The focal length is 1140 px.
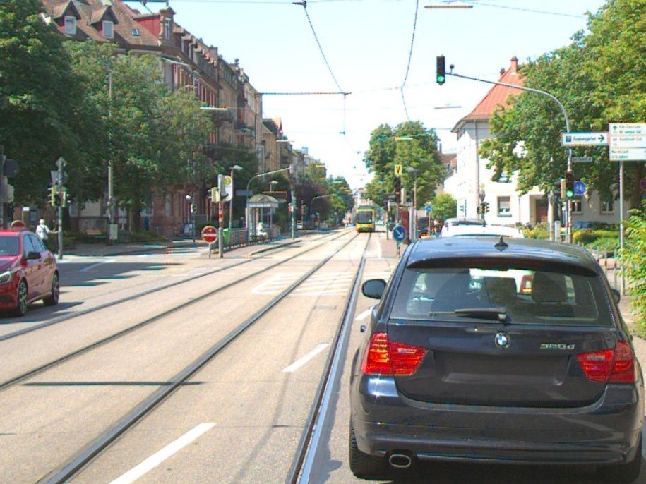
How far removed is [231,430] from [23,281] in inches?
500

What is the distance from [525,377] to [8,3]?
55345mm

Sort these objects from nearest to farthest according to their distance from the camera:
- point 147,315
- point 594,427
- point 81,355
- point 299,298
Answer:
point 594,427
point 81,355
point 147,315
point 299,298

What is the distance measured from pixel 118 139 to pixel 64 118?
602 centimetres

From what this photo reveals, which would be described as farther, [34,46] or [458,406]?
[34,46]

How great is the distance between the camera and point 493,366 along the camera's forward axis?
6050 millimetres

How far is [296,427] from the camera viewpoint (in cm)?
863

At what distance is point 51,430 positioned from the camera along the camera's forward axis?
8.84 meters

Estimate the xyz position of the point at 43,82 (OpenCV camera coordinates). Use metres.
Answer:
(-13.89, -7.62, 59.04)

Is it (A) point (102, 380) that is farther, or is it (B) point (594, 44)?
(B) point (594, 44)

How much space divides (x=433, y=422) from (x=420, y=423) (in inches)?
3.1

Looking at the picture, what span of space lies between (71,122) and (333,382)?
54126mm

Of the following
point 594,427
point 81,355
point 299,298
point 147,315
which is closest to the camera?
point 594,427

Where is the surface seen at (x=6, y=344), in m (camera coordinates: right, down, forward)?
(-3.99, 1.24, 15.16)

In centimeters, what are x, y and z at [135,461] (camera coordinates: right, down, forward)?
(-120, 135, 762)

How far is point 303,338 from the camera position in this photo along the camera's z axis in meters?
15.2

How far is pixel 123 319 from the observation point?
18781 millimetres

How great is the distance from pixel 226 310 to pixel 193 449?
12379 millimetres

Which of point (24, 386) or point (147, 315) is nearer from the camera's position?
point (24, 386)

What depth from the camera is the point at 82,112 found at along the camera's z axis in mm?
63153

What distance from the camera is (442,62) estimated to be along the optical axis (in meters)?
35.6

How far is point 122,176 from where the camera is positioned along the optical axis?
262 feet

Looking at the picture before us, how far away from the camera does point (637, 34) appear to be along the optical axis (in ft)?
135
